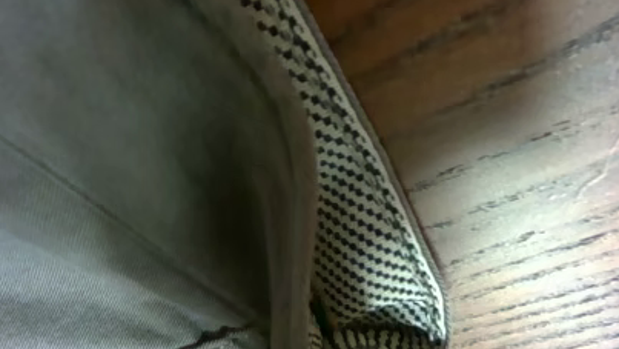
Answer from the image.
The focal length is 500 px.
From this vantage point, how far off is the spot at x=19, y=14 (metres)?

0.060 m

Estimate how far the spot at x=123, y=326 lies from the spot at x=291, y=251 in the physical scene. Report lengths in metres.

0.044 m

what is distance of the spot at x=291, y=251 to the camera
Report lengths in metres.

0.072 m

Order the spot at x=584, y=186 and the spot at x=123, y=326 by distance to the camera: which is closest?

the spot at x=584, y=186

